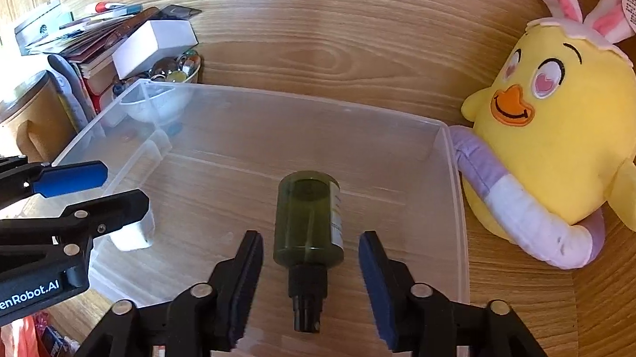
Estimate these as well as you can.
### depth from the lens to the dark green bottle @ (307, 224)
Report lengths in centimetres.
15.4 cm

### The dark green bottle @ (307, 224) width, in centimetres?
3.9 cm

